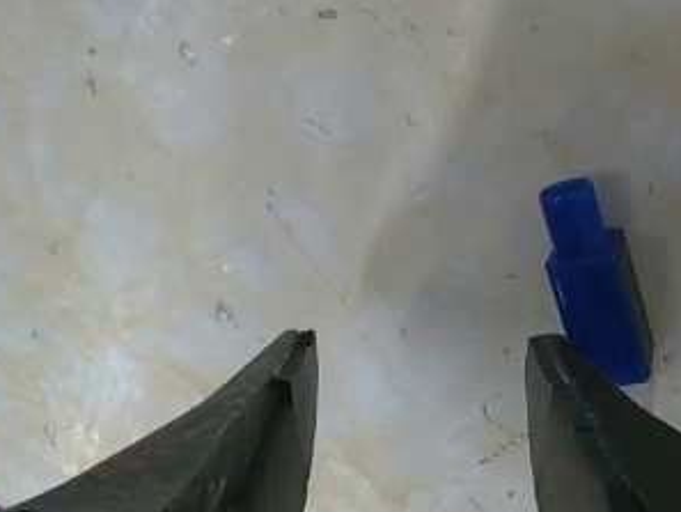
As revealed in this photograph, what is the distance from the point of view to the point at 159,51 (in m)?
0.166

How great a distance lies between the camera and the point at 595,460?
89mm

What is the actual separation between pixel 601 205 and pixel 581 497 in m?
0.064

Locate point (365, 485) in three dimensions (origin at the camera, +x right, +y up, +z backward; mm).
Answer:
(6, -47, -188)

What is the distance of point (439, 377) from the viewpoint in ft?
0.559

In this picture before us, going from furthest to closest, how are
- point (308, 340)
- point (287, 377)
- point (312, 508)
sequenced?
point (312, 508), point (308, 340), point (287, 377)

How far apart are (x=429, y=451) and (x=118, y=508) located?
0.344 feet

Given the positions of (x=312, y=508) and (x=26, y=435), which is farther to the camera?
(x=26, y=435)

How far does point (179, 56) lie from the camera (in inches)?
6.49

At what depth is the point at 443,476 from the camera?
179 mm

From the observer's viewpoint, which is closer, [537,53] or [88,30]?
[537,53]

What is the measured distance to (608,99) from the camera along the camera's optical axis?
13.8 centimetres

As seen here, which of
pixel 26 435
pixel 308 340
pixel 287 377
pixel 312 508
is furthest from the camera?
pixel 26 435

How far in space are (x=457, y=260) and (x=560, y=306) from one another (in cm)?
2.3

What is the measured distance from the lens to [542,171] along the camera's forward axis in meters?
0.147

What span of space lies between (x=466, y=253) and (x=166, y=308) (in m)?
0.066

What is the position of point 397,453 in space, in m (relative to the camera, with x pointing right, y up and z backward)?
(0.012, -0.039, -0.181)

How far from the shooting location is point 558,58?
0.138 meters

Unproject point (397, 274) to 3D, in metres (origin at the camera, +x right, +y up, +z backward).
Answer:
(0.011, -0.003, -0.165)

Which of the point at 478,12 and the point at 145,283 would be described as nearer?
the point at 478,12

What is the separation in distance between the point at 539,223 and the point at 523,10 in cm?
3.6

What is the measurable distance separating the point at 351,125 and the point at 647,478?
0.296 feet

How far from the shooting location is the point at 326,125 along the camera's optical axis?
159 millimetres
